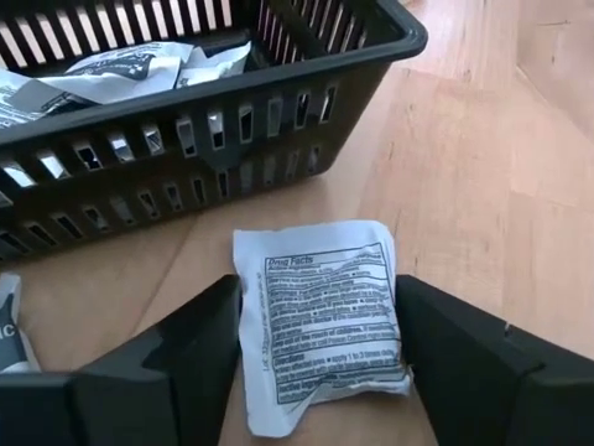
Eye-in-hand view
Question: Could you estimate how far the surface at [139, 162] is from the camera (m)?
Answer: Roughly 0.090 m

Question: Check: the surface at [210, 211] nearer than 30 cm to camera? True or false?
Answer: True

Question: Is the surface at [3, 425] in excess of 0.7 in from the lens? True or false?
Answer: True

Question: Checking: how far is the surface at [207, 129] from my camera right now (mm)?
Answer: Roughly 88 mm

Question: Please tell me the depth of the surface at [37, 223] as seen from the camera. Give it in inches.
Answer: Roughly 3.8 in

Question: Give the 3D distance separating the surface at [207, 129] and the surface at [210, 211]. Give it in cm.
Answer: Roughly 4.2 cm

